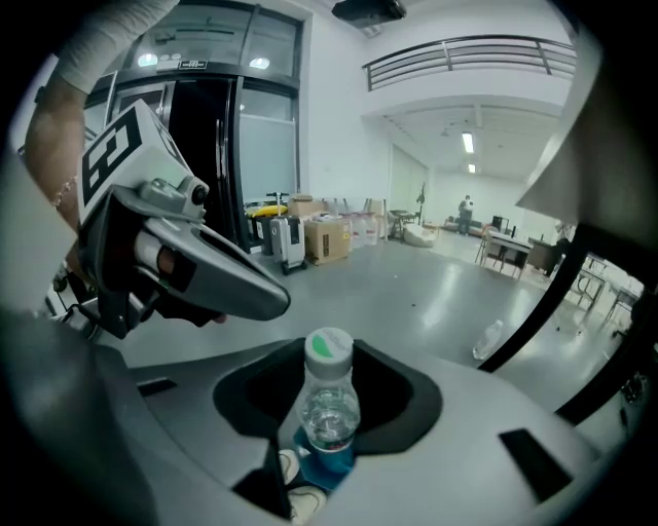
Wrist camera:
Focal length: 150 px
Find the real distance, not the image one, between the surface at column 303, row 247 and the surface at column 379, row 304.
0.89m

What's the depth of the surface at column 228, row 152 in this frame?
1.53m

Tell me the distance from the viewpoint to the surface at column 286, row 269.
1.46m

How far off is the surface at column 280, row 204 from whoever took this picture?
1.86m

